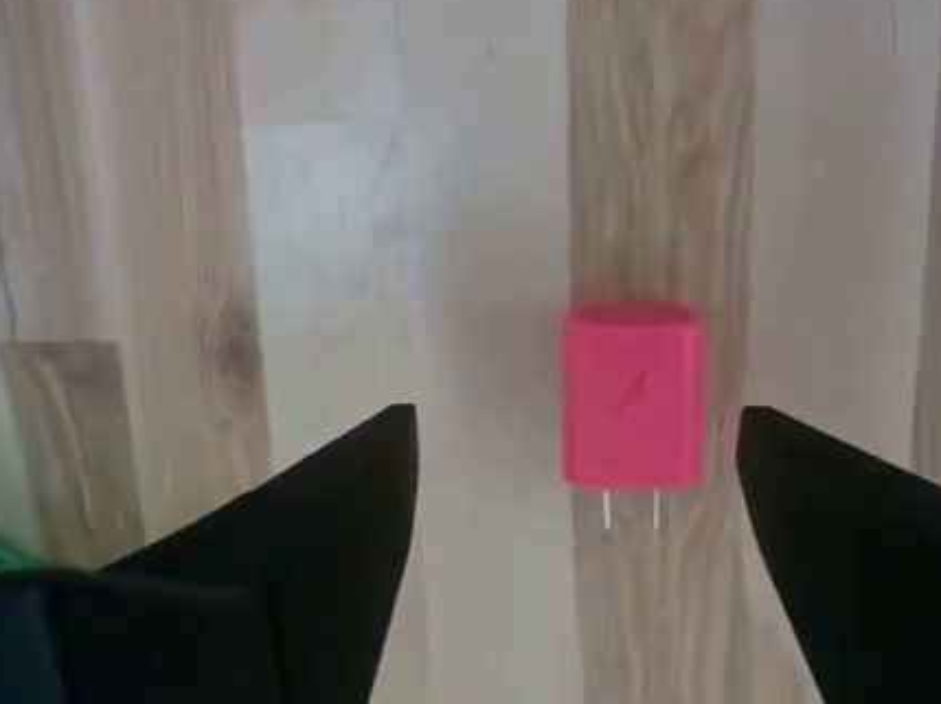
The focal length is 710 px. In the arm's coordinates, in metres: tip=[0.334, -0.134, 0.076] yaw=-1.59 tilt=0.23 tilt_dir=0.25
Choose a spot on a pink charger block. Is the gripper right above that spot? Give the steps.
Pink charger block: at (637, 341)
Going straight down, the gripper lands at: (578, 376)
Gap right in the image ≈ 0.013 m
Gap up in the image ≈ 0.008 m
Image right, in the arm's axes = (cos(yaw), sin(yaw)) = (cos(-1.59), sin(-1.59)) = (-0.019, -1.000)
Image up, in the arm's axes = (-sin(yaw), cos(yaw)) = (1.000, -0.019)
Move = gap right · image right + gap up · image up = 0.013 · (-0.019, -1.000) + 0.008 · (1.000, -0.019) = (0.008, -0.013) m
New position = tip + move = (0.334, -0.134) + (0.008, -0.013) = (0.342, -0.147) m
Length of the move = √(0.008² + (-0.013)²) = 0.015 m
Lined up (within 0.02 m)? 0.015 < 0.02, so yes
